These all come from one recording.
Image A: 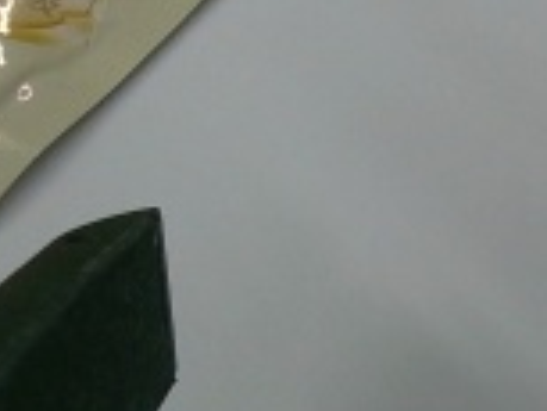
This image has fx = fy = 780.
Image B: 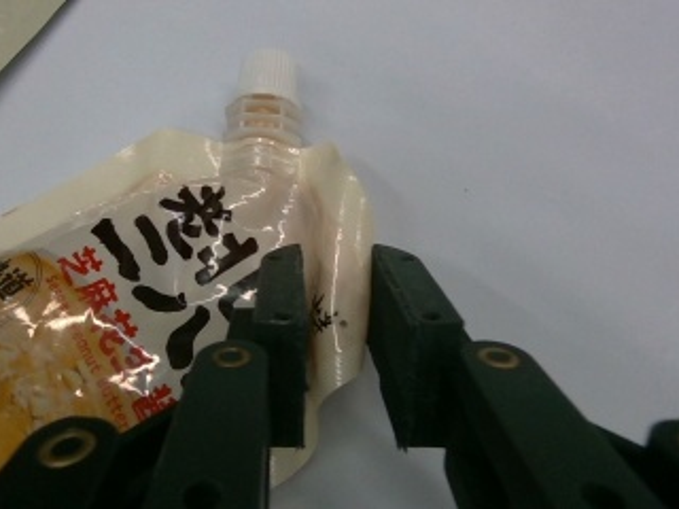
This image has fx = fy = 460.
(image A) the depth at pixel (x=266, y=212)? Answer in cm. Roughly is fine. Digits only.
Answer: 16
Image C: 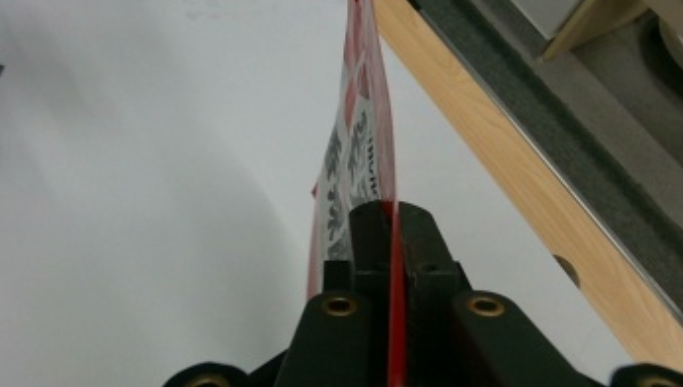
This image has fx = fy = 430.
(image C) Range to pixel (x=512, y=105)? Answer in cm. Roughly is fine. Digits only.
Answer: 134
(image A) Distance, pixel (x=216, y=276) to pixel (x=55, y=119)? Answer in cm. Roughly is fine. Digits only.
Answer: 5
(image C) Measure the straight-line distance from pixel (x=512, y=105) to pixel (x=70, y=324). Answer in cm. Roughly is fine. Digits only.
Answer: 132
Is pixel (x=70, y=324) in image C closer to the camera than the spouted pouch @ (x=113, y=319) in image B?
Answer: no
